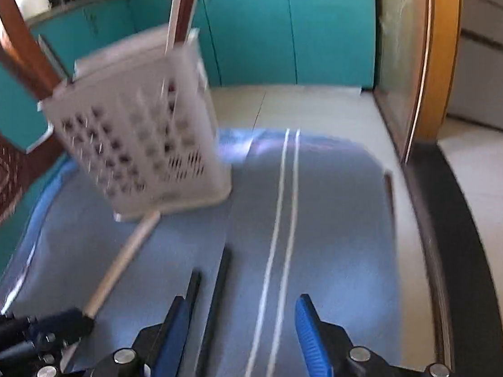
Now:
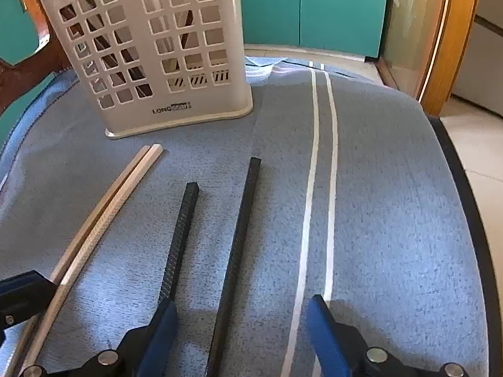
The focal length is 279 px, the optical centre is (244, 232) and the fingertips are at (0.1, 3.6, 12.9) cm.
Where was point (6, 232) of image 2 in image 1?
[39, 295]
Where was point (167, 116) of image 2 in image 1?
[161, 203]
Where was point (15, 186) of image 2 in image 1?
[42, 256]
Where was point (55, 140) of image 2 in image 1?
[73, 218]
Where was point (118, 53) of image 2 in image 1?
[115, 156]
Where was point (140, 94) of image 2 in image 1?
[138, 187]
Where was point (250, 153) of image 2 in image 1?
[224, 241]
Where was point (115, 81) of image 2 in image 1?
[116, 178]
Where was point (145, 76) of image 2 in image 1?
[139, 173]
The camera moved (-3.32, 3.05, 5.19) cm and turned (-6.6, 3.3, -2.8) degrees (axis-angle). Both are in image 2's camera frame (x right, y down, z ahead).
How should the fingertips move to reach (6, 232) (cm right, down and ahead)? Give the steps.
Match in image 1: (39, 295)
Lens distortion: too large to triangulate
Depth ≈ 16.4 cm
Right of the camera ≈ -19.3 cm
Down from the camera ≈ -0.1 cm
From the fingertips = (right, down, depth) − fingertips = (-19.3, -0.1, 16.4) − (0.1, 3.6, 12.9) = (-19.4, -3.7, 3.5) cm
Between the fingers? no
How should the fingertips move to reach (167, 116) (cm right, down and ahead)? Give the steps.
Match in image 1: (161, 203)
Lens distortion: too large to triangulate
Depth ≈ 20.7 cm
Right of the camera ≈ -6.3 cm
Down from the camera ≈ -9.5 cm
From the fingertips = (right, down, depth) − fingertips = (-6.3, -9.5, 20.7) − (0.1, 3.6, 12.9) = (-6.4, -13.1, 7.8) cm
Between the fingers? no
